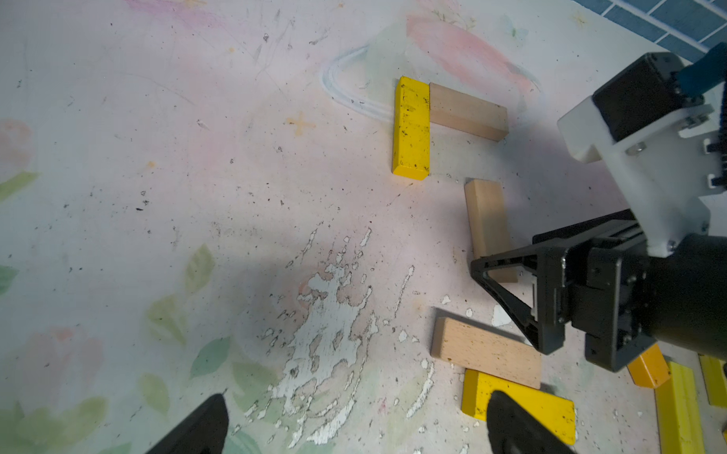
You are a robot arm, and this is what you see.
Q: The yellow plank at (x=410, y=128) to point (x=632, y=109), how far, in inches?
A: about 5.6 inches
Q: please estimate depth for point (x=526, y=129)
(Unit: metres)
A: about 0.310 metres
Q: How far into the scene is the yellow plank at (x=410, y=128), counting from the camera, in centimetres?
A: about 24.2 centimetres
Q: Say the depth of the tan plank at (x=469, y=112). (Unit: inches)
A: about 10.6 inches
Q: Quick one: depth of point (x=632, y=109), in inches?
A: about 5.2 inches
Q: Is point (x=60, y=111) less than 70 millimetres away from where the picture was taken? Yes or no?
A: no
